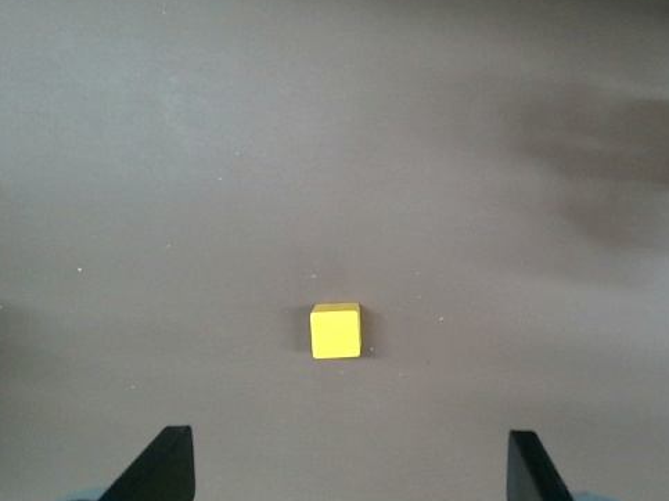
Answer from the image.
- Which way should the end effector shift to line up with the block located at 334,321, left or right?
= left
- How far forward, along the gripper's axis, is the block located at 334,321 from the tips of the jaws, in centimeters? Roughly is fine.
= 39
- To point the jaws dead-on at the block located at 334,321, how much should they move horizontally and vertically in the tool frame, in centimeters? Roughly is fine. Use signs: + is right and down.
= -4, 6
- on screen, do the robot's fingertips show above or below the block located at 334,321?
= below
